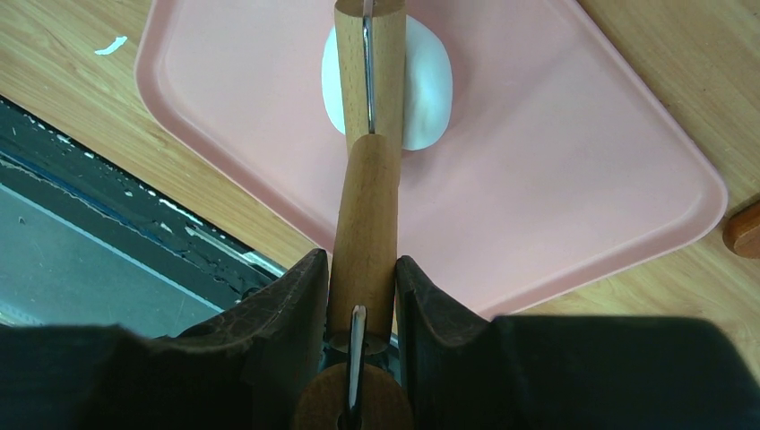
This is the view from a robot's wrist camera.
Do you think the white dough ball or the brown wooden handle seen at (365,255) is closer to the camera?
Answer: the brown wooden handle
